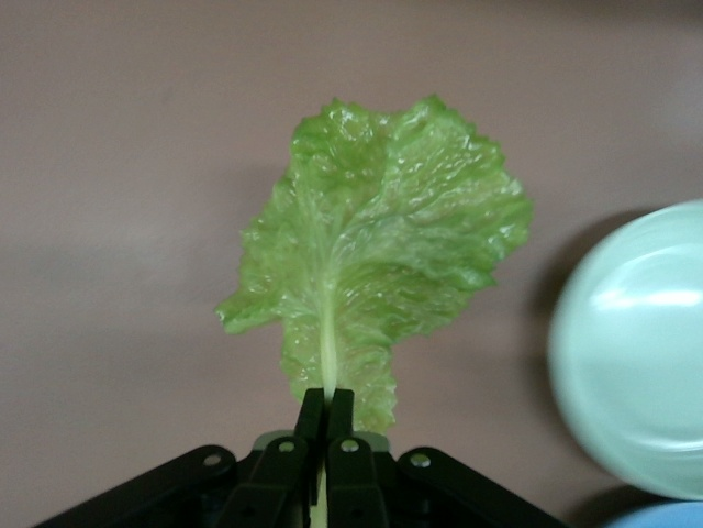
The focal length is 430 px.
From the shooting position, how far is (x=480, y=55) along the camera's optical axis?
309 millimetres

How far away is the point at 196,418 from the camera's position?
31.1 centimetres

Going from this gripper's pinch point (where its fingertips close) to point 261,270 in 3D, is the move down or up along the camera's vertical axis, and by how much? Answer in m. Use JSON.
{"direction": "up", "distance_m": 0.062}

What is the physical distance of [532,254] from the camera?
1.012 ft

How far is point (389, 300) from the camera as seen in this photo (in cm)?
16.7

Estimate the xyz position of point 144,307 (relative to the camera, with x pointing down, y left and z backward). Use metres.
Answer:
(0.028, 0.155, -0.311)

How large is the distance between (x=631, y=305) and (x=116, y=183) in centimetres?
38.0

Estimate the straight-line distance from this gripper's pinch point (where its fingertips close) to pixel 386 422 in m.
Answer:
0.025

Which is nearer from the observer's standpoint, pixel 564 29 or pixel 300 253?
pixel 300 253

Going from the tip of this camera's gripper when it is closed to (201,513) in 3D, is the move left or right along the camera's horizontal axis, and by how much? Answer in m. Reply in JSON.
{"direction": "left", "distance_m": 0.028}

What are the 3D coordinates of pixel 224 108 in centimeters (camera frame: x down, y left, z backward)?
(-11.8, 9.6, -31.2)

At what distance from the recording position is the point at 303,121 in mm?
162

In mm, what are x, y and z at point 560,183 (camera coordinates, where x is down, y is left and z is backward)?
(-62, -150, -308)

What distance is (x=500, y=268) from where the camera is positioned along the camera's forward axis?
12.16 inches

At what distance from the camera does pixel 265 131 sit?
1.022ft

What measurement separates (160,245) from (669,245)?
14.22 inches

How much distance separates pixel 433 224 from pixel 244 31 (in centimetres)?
24.5

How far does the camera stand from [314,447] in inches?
5.00

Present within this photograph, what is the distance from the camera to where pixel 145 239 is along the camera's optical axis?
0.312 metres

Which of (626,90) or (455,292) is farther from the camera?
(626,90)

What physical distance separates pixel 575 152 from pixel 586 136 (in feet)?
0.045

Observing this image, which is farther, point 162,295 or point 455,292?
point 162,295

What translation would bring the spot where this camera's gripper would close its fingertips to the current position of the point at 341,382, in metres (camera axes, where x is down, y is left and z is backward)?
(-0.018, -0.005, -0.002)

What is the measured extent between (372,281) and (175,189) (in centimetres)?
21.3
